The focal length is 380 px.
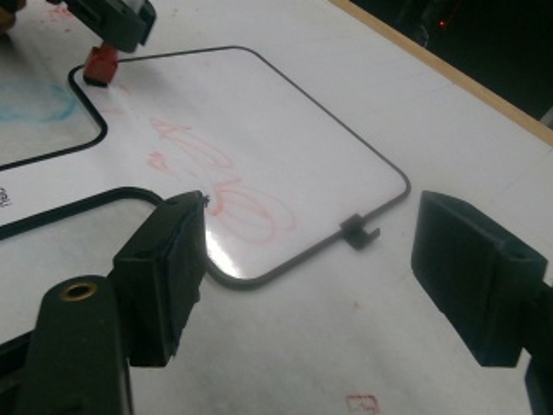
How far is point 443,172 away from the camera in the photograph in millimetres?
290

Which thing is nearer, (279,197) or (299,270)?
(299,270)

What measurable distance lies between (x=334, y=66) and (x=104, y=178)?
25.8cm

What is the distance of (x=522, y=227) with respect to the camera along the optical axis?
0.269 meters

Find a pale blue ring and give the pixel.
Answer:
(30, 101)

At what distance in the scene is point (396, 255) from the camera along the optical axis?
219 mm

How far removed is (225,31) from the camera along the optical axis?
1.183 ft

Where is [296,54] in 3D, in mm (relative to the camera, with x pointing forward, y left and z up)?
(366, -20, 150)

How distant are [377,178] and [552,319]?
0.199 metres

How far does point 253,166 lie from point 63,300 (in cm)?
17.6

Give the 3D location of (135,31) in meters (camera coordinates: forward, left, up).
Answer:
(0.210, 0.079, 0.098)

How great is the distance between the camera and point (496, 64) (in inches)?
62.48

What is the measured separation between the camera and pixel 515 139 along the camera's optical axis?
1.177 ft

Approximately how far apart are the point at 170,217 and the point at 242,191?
0.435 feet

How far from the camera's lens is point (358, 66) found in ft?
1.260

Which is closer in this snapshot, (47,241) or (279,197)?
(47,241)

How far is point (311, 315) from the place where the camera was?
179 mm

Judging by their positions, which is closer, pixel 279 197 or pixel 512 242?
pixel 512 242
